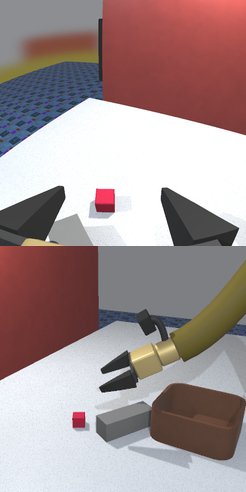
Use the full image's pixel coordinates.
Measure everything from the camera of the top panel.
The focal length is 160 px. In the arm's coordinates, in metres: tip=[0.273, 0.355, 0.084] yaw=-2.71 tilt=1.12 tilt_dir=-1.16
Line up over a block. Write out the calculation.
Block: pixel (105, 200)
Spot straight below the gripper: (114, 235)
Gap right in the picture ≈ -0.013 m
Gap up in the picture ≈ 0.038 m
Picture right, in the arm's axes = (cos(yaw), sin(yaw)) = (cos(-2.71), sin(-2.71)) = (-0.908, -0.418)
Picture up, in the arm's axes = (-sin(yaw), cos(yaw)) = (0.418, -0.908)
Move = gap right · picture right + gap up · picture up = -0.013 · (-0.908, -0.418) + 0.038 · (0.418, -0.908) = (0.028, -0.029) m
Target = tip + move = (0.273, 0.355) + (0.028, -0.029) = (0.301, 0.326) m
Length of the move = √(0.028² + (-0.029)²) = 0.040 m
Already lined up (within 0.02 m)? 0.040 ≥ 0.02, so no
